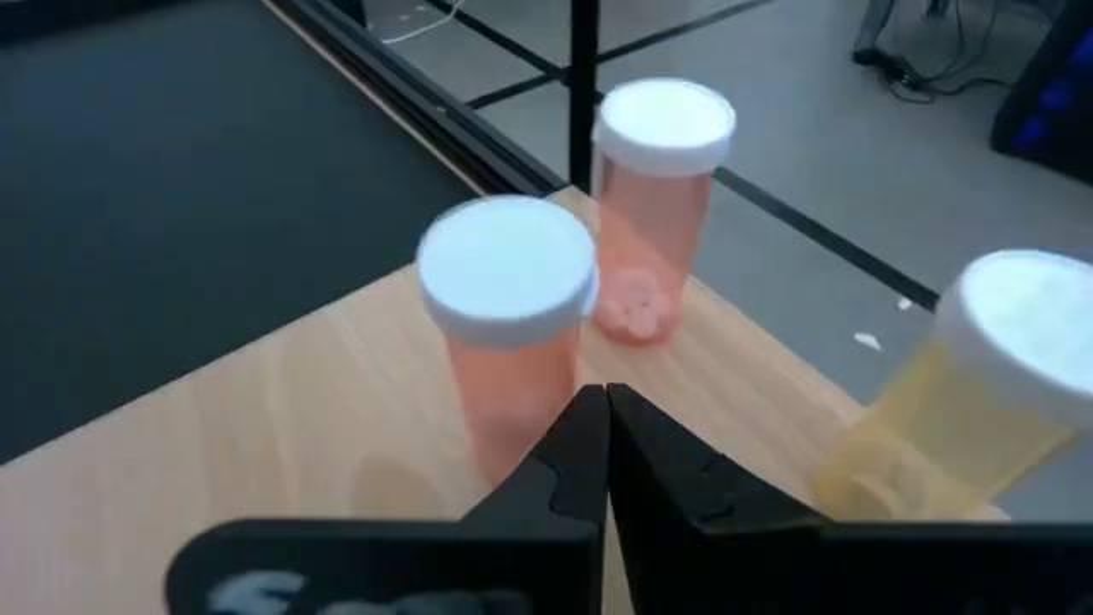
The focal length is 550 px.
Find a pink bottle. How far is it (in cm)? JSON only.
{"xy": [666, 125], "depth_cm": 10.8}
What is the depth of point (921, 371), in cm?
8.6
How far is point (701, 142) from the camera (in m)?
0.11
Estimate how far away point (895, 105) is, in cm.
195.5
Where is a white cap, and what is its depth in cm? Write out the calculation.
Pixel: (506, 250)
Endpoints: (420, 285), (594, 260)
Apparent size = sqrt((594 - 420)**2 + (285 - 260)**2) = 176 px
True size ~ 2.6 cm
Distance = focal length * true size / apparent size = 550 * 2.6 / 176 = 8.1 cm
